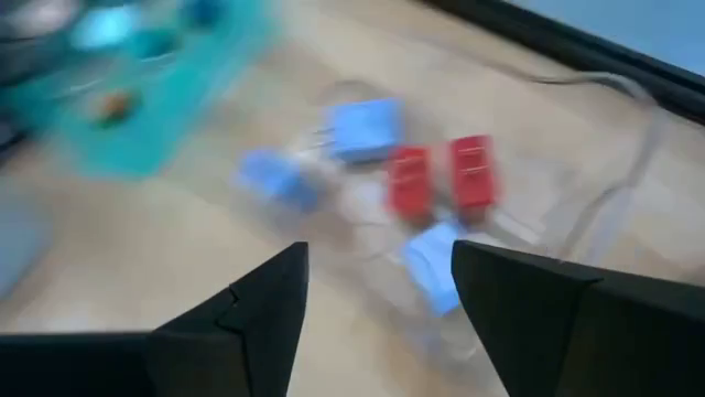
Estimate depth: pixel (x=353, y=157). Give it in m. 0.31 m.
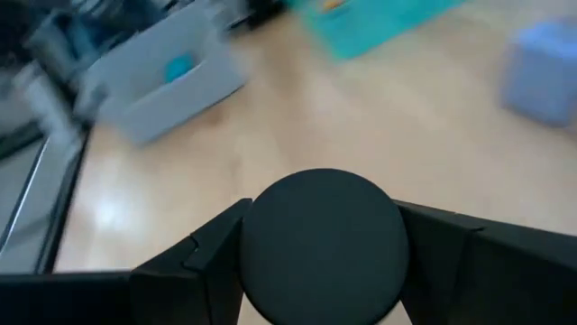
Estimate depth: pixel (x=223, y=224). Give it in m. 0.08 m.
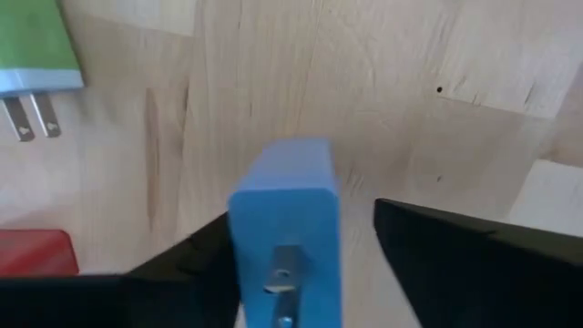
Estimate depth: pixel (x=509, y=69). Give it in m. 0.11 m.
